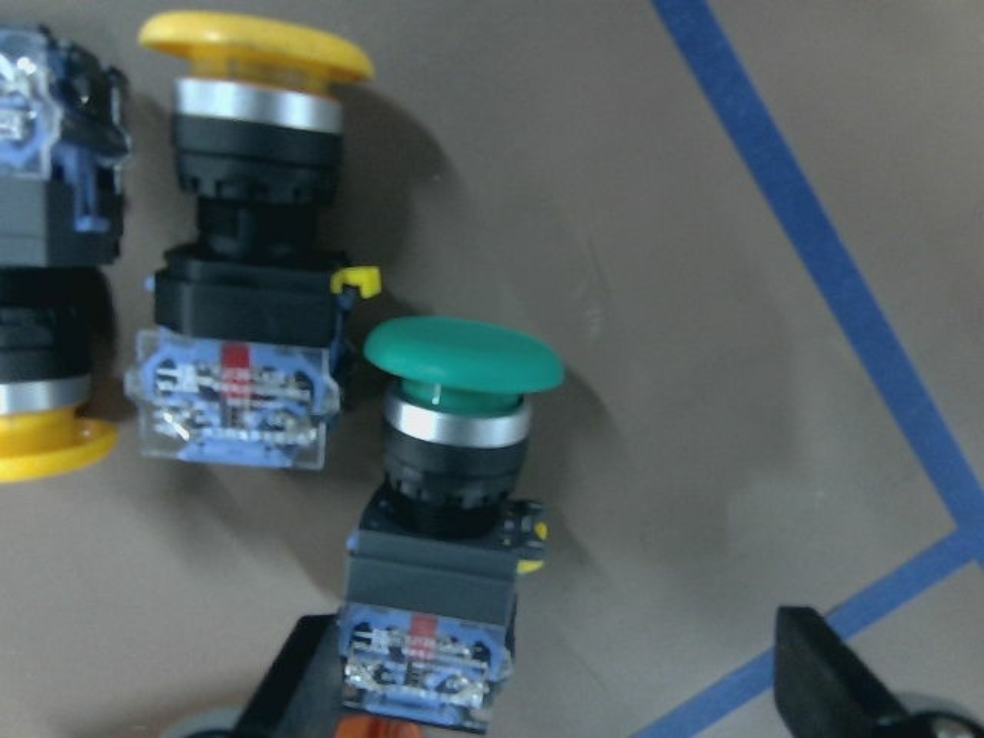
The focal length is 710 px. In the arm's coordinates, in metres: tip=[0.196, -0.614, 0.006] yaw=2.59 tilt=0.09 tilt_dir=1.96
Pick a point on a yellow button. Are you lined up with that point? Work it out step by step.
Yellow button: pixel (245, 232)
Going straight down, the gripper lands at: (544, 601)
Offset right in the image ≈ -0.055 m
Offset up in the image ≈ 0.088 m
Image right, in the arm's axes = (cos(yaw), sin(yaw)) = (cos(2.59), sin(2.59)) = (-0.852, 0.524)
Image up, in the arm's axes = (-sin(yaw), cos(yaw)) = (-0.524, -0.852)
Move = offset right * image right + offset up * image up = -0.055 * (-0.852, 0.524) + 0.088 * (-0.524, -0.852) = (0.001, -0.104) m
New position = tip + move = (0.196, -0.614) + (0.001, -0.104) = (0.197, -0.718) m
Distance to move = sqrt(0.001^2 + (-0.104)^2) = 0.104 m
Lined up (within 0.02 m)? 0.104 >= 0.02, so no
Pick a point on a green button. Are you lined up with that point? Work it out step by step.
Green button: pixel (452, 463)
Going straight down, the gripper lands at: (544, 601)
Offset right in the image ≈ -0.021 m
Offset up in the image ≈ 0.045 m
Image right, in the arm's axes = (cos(yaw), sin(yaw)) = (cos(2.59), sin(2.59)) = (-0.852, 0.524)
Image up, in the arm's axes = (-sin(yaw), cos(yaw)) = (-0.524, -0.852)
Move = offset right * image right + offset up * image up = -0.021 * (-0.852, 0.524) + 0.045 * (-0.524, -0.852) = (-0.006, -0.049) m
New position = tip + move = (0.196, -0.614) + (-0.006, -0.049) = (0.190, -0.663) m
Distance to move = sqrt((-0.006)^2 + (-0.049)^2) = 0.049 m
Lined up (within 0.02 m)? 0.049 >= 0.02, so no
